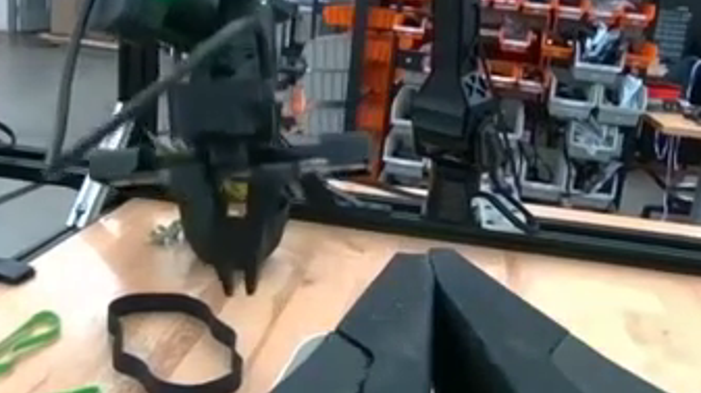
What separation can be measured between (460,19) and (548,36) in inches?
63.70

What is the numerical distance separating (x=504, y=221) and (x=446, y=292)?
25.99 inches

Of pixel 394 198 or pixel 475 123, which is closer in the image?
pixel 475 123

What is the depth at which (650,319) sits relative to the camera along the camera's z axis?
58.4 cm

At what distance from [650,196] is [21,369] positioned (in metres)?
3.173

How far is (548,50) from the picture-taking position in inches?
84.66

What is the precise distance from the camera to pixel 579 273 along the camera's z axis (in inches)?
26.41

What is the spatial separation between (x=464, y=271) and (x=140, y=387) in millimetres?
379

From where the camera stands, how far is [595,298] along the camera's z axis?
616mm

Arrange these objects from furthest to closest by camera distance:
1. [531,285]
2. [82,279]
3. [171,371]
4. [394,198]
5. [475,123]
[394,198]
[475,123]
[531,285]
[82,279]
[171,371]

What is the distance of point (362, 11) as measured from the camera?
8.235ft

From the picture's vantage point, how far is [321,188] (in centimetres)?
74.6

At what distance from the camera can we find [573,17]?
208.8 cm

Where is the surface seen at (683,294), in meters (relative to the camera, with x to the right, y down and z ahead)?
(0.319, 0.093, 0.644)

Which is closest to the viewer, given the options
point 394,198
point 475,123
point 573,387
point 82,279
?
point 573,387

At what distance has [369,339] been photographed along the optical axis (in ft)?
0.240

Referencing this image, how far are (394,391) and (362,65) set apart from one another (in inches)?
100.70

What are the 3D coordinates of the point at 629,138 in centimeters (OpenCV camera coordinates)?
(95.4, -20.0, 227.4)

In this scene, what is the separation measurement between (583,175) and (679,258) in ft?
5.508

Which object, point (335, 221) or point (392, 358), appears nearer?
point (392, 358)

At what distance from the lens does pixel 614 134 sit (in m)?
2.212

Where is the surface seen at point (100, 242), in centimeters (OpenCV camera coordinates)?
(-23.3, 4.2, 63.5)

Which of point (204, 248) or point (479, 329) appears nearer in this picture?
point (479, 329)
